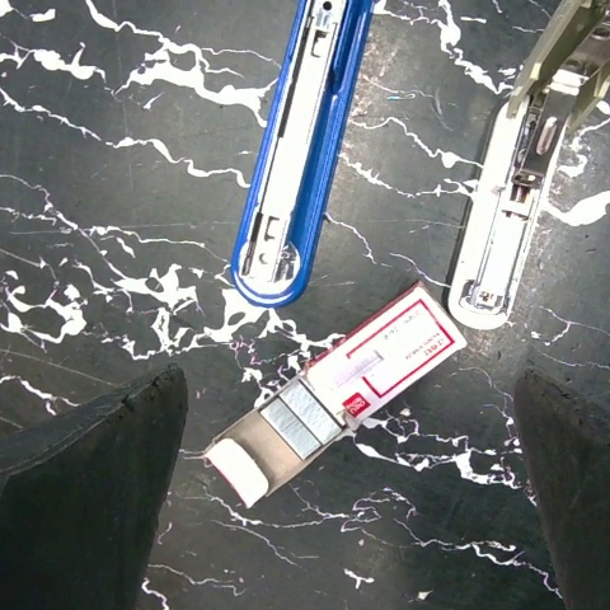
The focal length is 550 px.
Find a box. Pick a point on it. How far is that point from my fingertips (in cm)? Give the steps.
Where the fingertips would meet: pixel (348, 375), depth ≈ 14.9 cm
Box: pixel (346, 384), depth ≈ 24.9 cm
Ahead = object depth - fingertip depth = 24.9 - 14.9 = 10.0 cm
Right of the fingertips ≈ -0.3 cm
Down from the fingertips ≈ 1.6 cm
Straight-line distance = √(ahead² + right² + down²) = √(10.0² + (-0.3)² + 1.6²) = 10.1 cm
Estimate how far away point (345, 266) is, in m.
0.264
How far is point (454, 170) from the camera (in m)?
0.258
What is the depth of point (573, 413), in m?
0.109
